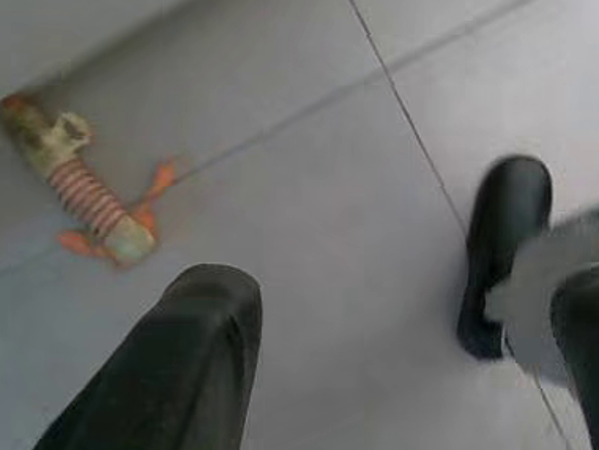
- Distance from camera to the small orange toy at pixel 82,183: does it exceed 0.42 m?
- yes
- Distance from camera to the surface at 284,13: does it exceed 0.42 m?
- yes
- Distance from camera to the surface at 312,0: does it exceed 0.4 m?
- yes
